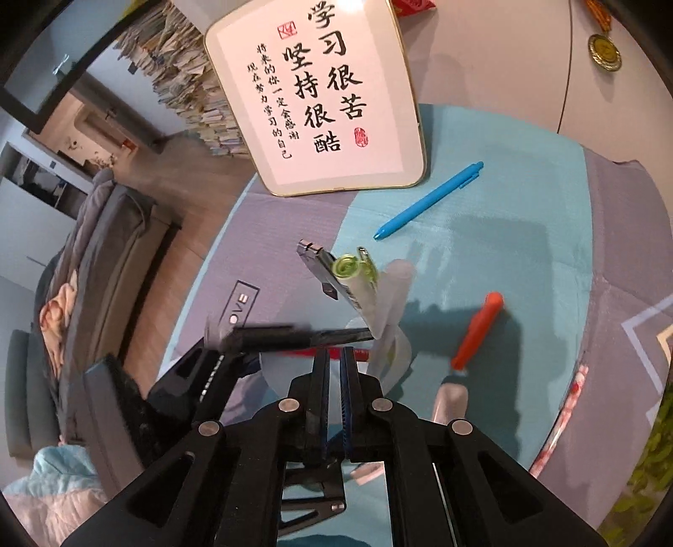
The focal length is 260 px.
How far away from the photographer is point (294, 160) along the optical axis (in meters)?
0.256

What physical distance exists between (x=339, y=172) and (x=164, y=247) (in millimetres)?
1554

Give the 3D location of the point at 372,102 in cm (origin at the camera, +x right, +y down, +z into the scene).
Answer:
(3.3, -16.1, 18.3)

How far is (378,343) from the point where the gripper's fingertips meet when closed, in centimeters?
2.3

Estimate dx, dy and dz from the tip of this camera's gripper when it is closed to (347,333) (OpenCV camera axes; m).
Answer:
(0.006, -0.012, 0.009)

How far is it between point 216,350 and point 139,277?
148.4 cm

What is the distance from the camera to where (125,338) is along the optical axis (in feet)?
4.287

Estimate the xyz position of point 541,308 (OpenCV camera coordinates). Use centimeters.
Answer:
(16.8, 1.8, 16.1)

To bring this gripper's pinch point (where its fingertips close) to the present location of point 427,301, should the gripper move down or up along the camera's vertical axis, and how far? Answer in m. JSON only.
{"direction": "up", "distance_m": 0.024}

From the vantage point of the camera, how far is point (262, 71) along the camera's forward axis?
181 millimetres

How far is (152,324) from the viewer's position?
1197 mm

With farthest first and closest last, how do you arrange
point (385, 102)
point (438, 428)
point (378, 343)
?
point (385, 102), point (378, 343), point (438, 428)

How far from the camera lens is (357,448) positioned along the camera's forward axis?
0.066m

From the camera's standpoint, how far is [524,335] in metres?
0.163

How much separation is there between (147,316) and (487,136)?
5.480 feet

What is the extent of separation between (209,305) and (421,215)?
0.265m

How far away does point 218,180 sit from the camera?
135.0 centimetres

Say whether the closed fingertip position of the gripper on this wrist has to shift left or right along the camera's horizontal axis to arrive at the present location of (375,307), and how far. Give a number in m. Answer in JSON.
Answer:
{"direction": "right", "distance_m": 0.021}

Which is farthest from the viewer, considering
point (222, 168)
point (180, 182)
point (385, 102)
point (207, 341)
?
point (180, 182)

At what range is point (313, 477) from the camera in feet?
0.381

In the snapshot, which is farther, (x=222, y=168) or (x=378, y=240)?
(x=222, y=168)

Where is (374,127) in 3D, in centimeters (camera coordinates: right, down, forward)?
(3.6, -14.5, 20.2)

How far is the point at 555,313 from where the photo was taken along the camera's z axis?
154 mm

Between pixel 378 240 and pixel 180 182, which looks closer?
pixel 378 240

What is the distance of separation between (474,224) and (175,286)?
138.9 centimetres

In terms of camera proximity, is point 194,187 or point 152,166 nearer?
point 194,187

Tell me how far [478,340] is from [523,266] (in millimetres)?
77
